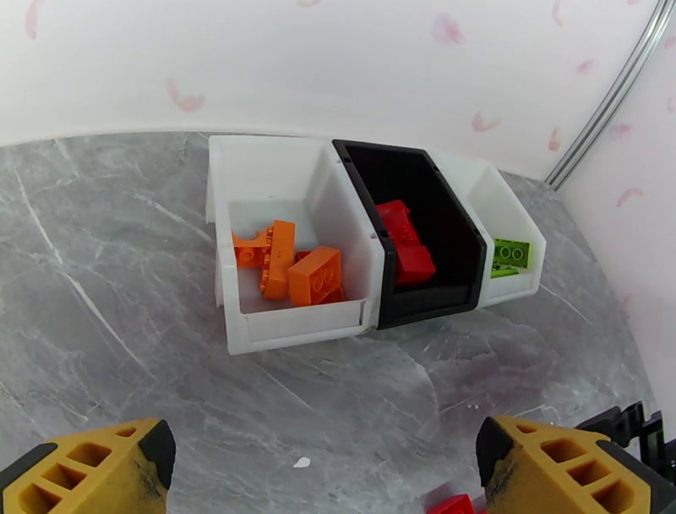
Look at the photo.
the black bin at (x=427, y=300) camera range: 0.302 m
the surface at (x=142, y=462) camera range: 0.070 m
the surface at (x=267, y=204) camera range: 0.365 m
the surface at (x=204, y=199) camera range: 0.348 m
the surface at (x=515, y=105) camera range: 0.514 m
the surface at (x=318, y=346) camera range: 0.294 m
